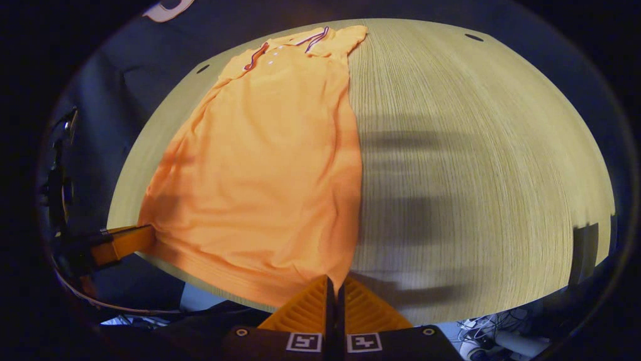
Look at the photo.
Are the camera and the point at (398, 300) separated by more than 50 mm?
Yes.
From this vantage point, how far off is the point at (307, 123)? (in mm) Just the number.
201
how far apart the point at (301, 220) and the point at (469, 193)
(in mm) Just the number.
141
